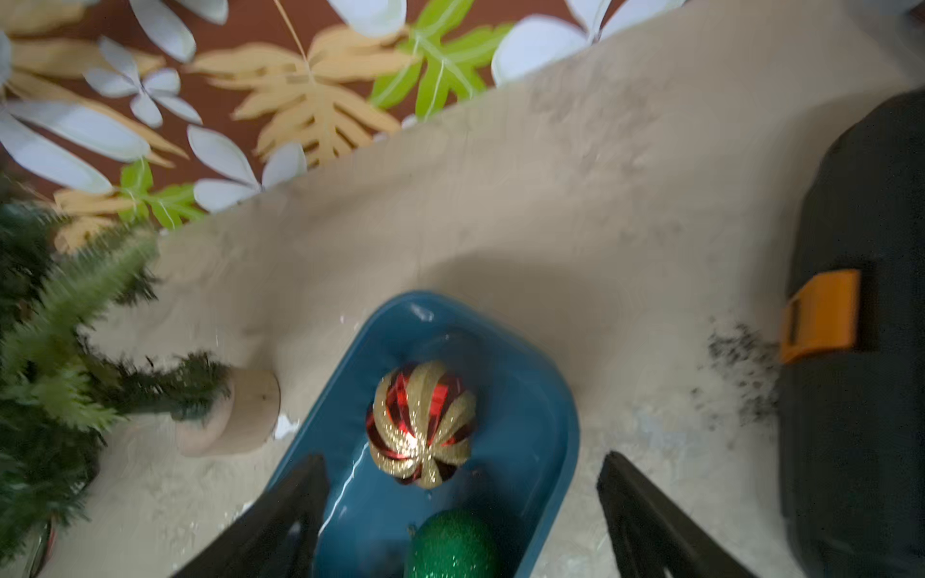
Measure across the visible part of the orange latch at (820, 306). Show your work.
Actual size: about 3.8 cm
Opposite edges: (818, 353), (823, 273)
Size in pixels = sqrt((823 - 818)^2 + (353 - 273)^2) = 80 px
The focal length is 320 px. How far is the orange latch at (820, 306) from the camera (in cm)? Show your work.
Distance = focal length * actual size / size in pixels = 320 * 3.8 / 80 = 15.2 cm
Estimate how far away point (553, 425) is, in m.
0.226
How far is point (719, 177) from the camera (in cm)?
24.9
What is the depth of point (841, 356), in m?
0.147
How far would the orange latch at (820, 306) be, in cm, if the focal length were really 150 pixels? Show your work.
Distance = focal length * actual size / size in pixels = 150 * 3.8 / 80 = 7.1 cm
